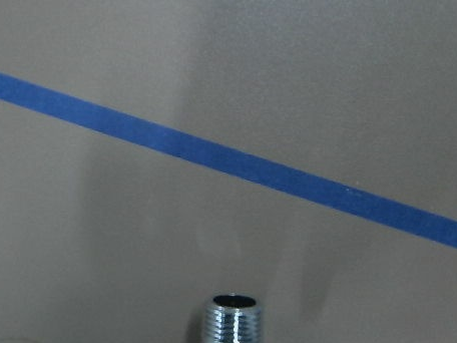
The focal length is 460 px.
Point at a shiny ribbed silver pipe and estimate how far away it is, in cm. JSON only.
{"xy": [231, 337], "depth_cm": 14.7}
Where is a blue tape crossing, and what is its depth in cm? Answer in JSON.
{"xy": [119, 124], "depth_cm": 17.9}
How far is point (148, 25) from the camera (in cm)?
17.8
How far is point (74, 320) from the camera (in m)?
0.18
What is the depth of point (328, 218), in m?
0.18
